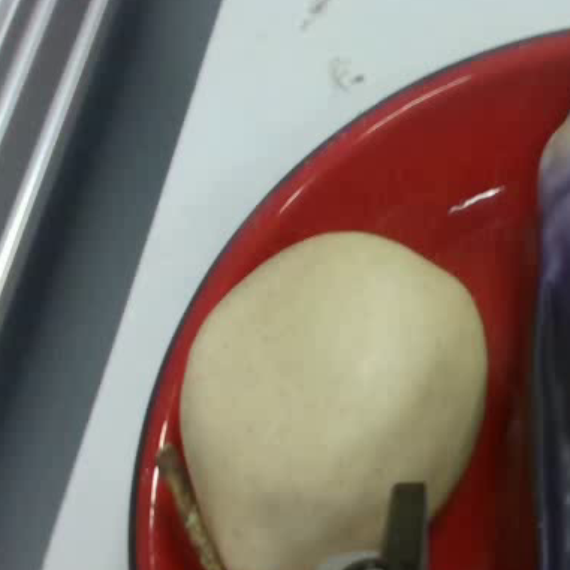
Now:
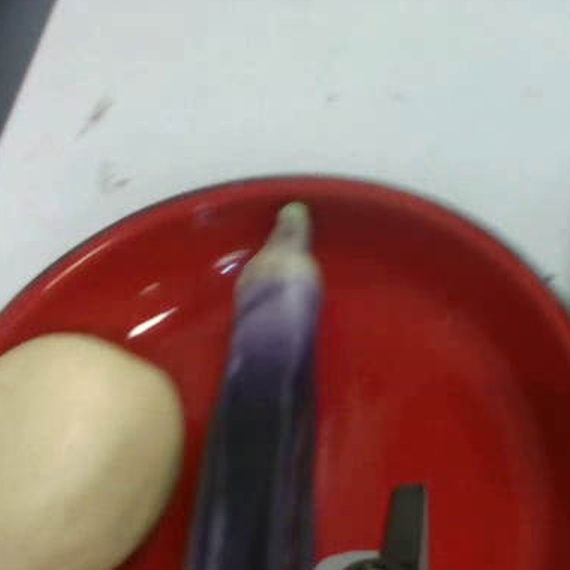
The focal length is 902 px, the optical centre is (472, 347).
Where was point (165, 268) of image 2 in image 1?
[434, 162]
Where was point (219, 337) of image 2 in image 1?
[501, 246]
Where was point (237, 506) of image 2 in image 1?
out of view
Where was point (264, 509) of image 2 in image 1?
out of view
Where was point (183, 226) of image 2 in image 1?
[459, 102]
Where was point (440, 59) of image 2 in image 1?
out of view
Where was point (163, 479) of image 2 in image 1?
[473, 415]
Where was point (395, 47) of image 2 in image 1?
out of view
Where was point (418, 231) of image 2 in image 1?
out of view
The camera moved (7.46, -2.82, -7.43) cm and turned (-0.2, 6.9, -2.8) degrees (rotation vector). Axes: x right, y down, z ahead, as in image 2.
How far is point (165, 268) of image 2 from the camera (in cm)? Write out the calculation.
In image 1: (434, 162)
Lens distortion: small
With the camera's turn undone = (434, 162) rotated by (0.2, -6.9, 2.8) degrees = (333, 152)
Shift in x = 333 − 165 = 168 px
Pixels from centre = 333 − 472 = -139 px
Depth = (focal length × move right − pixels from centre × move ahead) / shift = (902 × 7.46 − (-139) × (-7.43)) / 168 = (6728.92 − 1032.77) / 168 = 5696.15 / 168 = 33.9 cm
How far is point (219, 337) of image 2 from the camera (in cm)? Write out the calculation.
In image 1: (501, 246)
Lens distortion: small
With the camera's turn undone = (501, 246) rotated by (0.2, -6.9, 2.8) degrees = (397, 241)
Shift in x = 397 − 219 = 178 px
Pixels from centre = 397 − 472 = -75 px
Depth = (focal length × move right − pixels from centre × move ahead) / shift = (902 × 7.46 − (-75) × (-7.43)) / 178 = (6728.92 − 557.25) / 178 = 6171.67 / 178 = 34.7 cm
